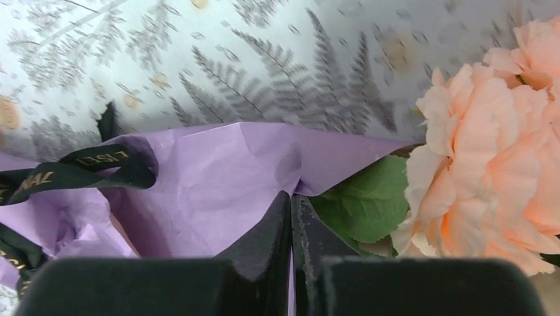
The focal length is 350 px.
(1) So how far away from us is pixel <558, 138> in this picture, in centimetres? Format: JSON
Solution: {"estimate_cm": 9.7}
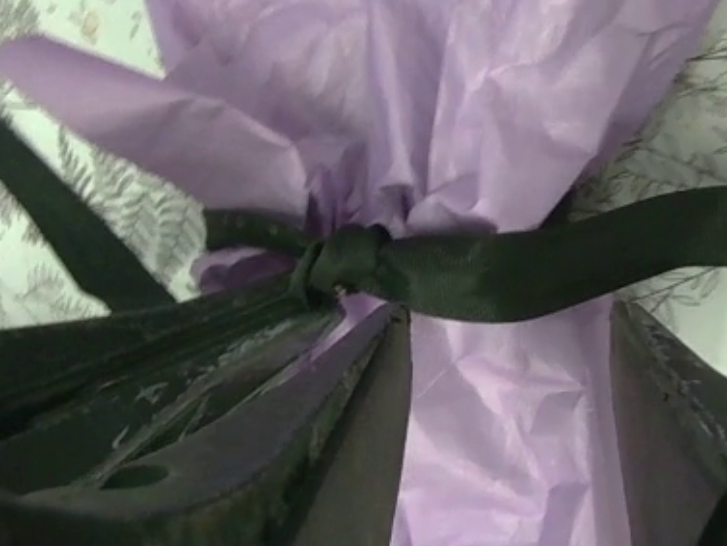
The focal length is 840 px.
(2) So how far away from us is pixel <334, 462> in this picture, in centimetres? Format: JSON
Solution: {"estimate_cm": 9.1}
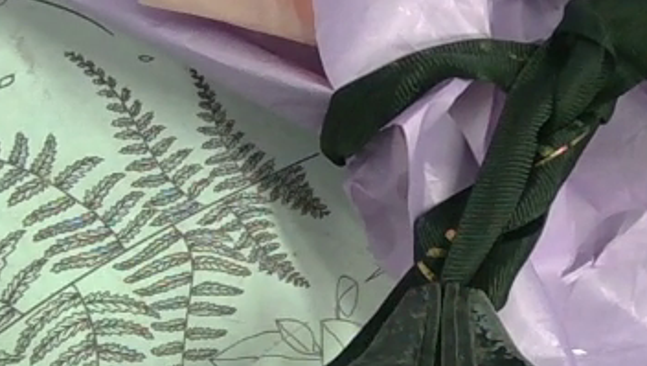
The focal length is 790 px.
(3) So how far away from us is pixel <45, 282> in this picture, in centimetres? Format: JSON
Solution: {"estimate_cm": 18.2}
